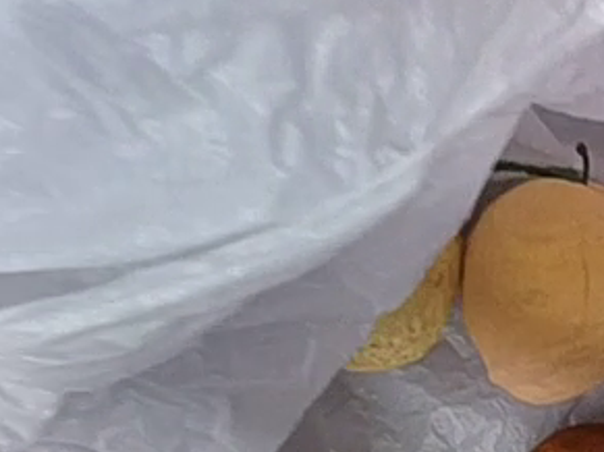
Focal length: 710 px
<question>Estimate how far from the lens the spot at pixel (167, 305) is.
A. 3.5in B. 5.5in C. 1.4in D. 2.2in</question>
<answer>A. 3.5in</answer>
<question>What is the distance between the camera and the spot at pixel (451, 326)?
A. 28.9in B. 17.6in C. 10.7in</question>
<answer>C. 10.7in</answer>
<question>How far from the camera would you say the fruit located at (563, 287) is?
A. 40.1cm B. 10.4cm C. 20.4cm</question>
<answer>C. 20.4cm</answer>
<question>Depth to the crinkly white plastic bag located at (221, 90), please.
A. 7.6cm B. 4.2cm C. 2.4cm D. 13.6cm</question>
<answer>A. 7.6cm</answer>
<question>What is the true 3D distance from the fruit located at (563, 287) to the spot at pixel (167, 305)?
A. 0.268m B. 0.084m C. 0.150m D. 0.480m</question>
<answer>C. 0.150m</answer>
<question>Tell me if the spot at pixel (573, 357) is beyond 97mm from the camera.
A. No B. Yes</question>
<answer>B. Yes</answer>
